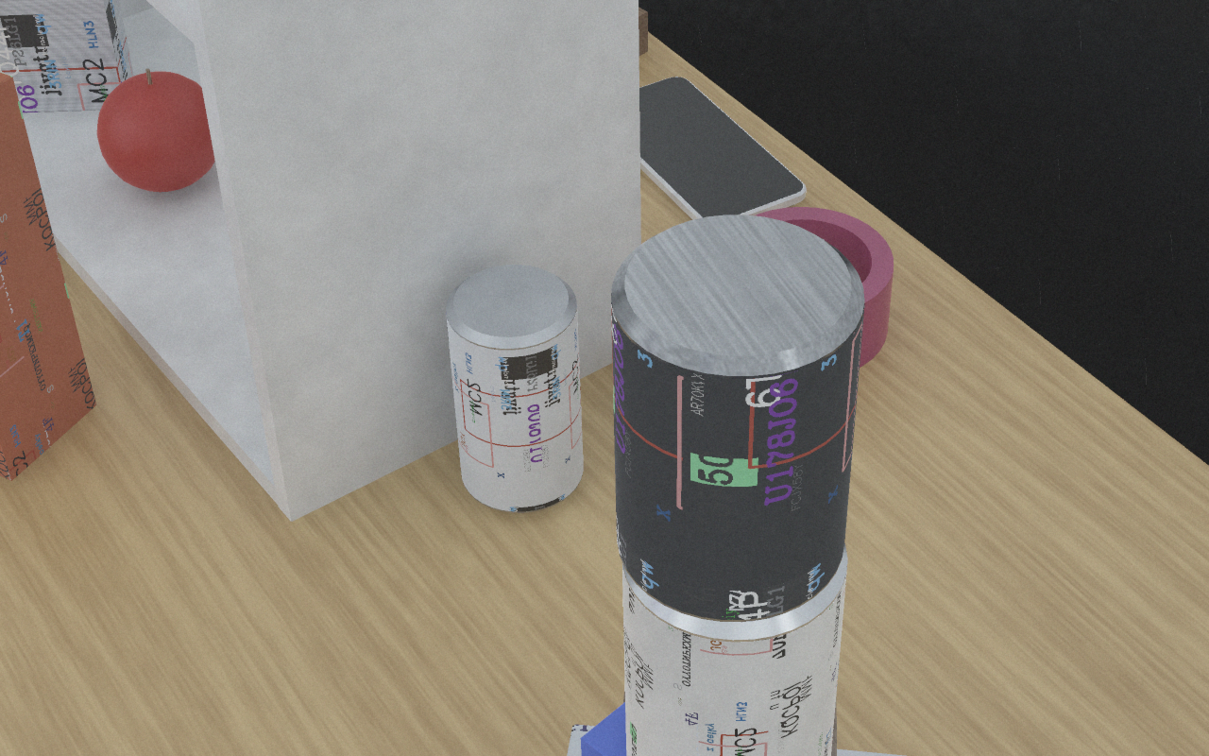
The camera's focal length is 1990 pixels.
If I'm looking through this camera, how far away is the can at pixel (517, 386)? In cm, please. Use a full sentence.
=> Judging by eye, the can at pixel (517, 386) is 99.2 cm from the camera.
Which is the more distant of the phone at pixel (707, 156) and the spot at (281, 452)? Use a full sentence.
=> Between the phone at pixel (707, 156) and the spot at (281, 452), the one lying at greater depth is the phone at pixel (707, 156).
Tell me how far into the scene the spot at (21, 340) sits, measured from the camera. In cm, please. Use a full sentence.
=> The spot at (21, 340) is at a depth of 105.2 cm.
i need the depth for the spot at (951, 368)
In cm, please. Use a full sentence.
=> In this image, the depth of the spot at (951, 368) is roughly 113.7 cm.
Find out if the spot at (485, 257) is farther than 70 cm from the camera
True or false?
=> true
